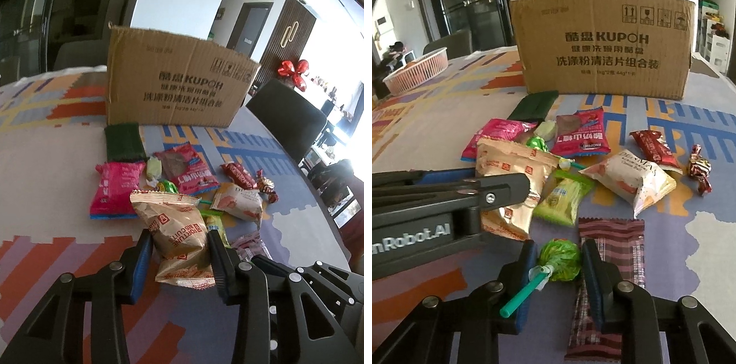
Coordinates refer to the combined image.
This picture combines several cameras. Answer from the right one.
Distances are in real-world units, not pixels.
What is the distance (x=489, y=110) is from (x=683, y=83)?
10.92 inches

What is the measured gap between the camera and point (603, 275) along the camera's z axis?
0.079 m

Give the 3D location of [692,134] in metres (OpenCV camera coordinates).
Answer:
(0.157, -0.055, 0.206)

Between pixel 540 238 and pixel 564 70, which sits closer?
pixel 540 238

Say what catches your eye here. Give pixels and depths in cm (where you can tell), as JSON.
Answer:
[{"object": "green packet", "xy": [563, 198], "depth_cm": 15.5}, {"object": "pink basket", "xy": [418, 67], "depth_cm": 50.4}, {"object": "cardboard box", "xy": [606, 47], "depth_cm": 22.7}, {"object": "green-wrapped lollipop", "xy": [559, 260], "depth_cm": 11.0}, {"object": "white Denmark packet", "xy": [630, 180], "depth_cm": 14.1}, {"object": "brown striped bar", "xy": [613, 258]}]

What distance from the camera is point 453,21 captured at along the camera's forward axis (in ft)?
4.622

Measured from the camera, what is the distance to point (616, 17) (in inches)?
7.55

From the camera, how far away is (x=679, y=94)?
9.82 inches

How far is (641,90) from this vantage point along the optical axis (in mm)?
264

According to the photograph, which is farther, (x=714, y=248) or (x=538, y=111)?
(x=538, y=111)

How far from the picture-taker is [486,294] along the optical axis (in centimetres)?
6.9

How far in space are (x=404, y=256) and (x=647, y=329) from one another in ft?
0.238

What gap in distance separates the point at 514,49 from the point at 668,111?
1.891 ft

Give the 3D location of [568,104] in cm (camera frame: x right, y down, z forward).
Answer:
(1.9, -10.3, 27.6)

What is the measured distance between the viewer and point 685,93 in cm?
27.7

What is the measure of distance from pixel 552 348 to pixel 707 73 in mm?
543

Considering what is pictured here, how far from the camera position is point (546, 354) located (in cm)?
9.5

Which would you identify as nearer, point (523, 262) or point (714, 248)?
point (523, 262)
